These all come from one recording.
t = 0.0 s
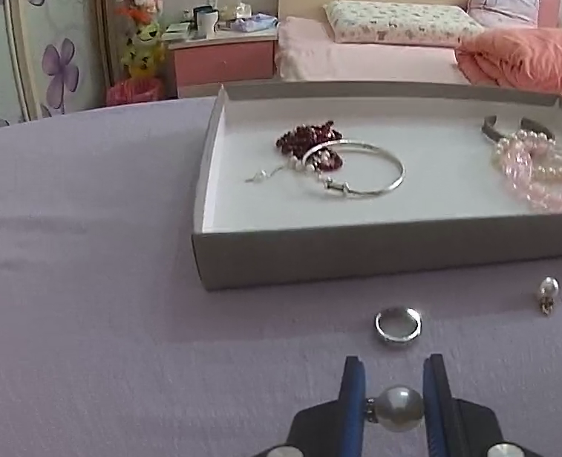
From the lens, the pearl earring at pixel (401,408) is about 10.5 centimetres away.
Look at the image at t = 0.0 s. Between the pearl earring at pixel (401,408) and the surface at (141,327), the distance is 14.3 centimetres.
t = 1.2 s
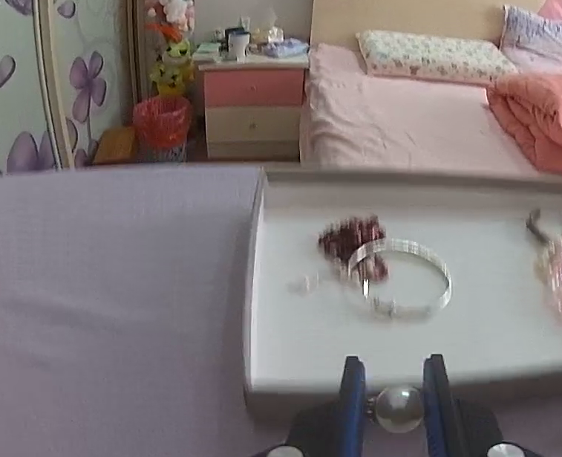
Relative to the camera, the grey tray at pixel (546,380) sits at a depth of 19.5 centimetres.
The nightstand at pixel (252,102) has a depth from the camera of 192.7 centimetres.
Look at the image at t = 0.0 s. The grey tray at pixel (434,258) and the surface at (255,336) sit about 9.8 centimetres from each other.
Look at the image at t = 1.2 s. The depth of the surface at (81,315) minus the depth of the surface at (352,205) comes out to -8.9 centimetres.
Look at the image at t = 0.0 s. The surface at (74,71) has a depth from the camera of 174.9 centimetres.
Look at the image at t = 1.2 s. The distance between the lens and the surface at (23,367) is 24.2 centimetres.
